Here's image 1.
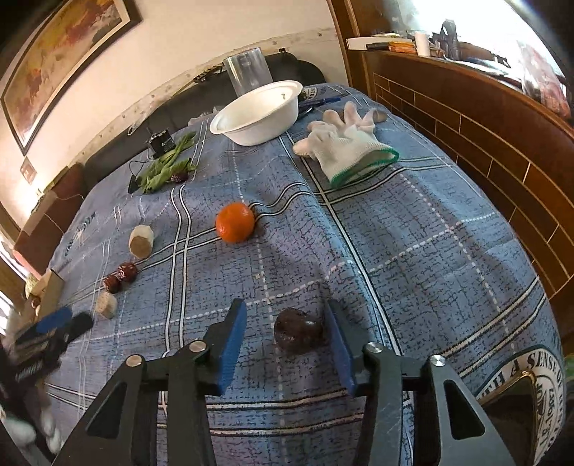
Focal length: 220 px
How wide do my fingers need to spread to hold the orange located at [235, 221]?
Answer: 3.4 cm
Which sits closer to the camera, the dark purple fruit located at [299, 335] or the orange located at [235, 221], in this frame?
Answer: The dark purple fruit
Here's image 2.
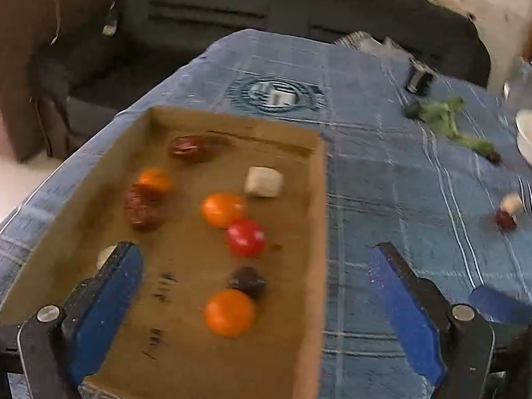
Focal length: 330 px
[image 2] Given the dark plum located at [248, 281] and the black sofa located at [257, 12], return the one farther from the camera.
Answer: The black sofa
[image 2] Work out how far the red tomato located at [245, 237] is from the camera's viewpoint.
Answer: 24.6 cm
